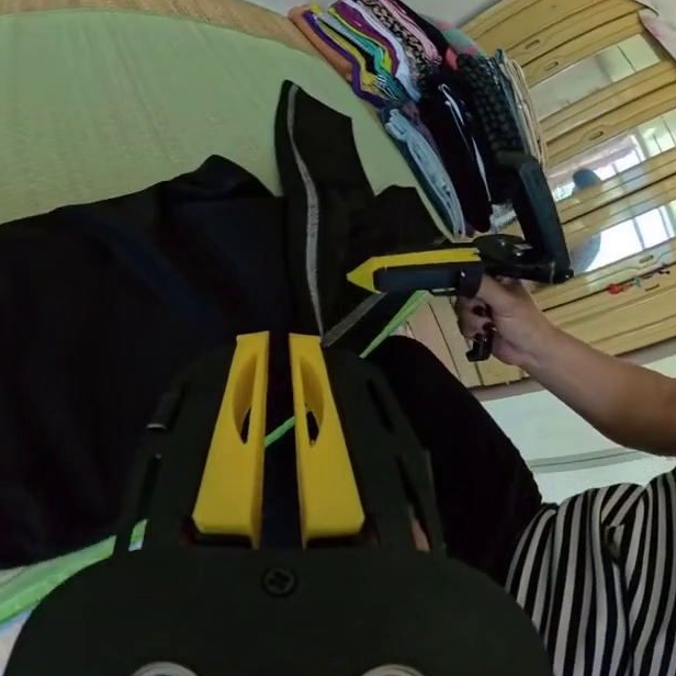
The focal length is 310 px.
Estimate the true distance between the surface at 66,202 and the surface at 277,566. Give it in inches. 14.1
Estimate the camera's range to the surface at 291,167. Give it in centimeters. 43.9
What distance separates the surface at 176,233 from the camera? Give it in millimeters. 265
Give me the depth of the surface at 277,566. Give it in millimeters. 47
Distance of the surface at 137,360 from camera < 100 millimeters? No
